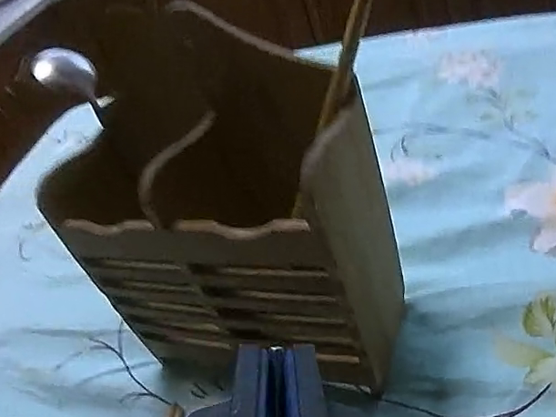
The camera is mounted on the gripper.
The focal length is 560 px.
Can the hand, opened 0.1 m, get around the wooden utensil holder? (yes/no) No
